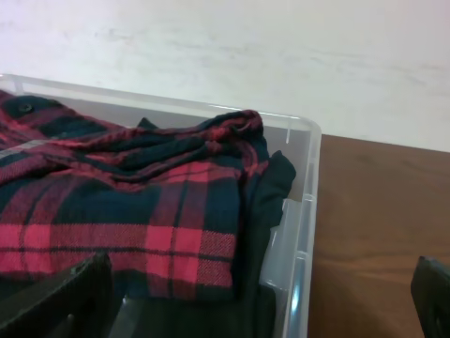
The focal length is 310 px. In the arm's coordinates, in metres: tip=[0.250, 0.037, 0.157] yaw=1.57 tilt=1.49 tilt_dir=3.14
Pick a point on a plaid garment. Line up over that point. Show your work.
Plaid garment: at (90, 187)
Spot straight below the gripper: below the picture
Error right in the picture: about -0.102 m
Error up in the picture: about 0.087 m
Picture right, in the arm's axes = (cos(yaw), sin(yaw)) = (cos(1.57), sin(1.57)) = (0.001, 1.000)
Picture up, in the arm's axes = (-sin(yaw), cos(yaw)) = (-1.000, 0.001)
Move = error right * picture right + error up * picture up = -0.102 * (0.001, 1.000) + 0.087 * (-1.000, 0.001) = (-0.087, -0.102) m
New position = tip + move = (0.250, 0.037) + (-0.087, -0.102) = (0.163, -0.065) m
Length of the move = sqrt((-0.087)^2 + (-0.102)^2) = 0.134 m
Lined up already (within 0.02 m)? 0.134 >= 0.02, so no
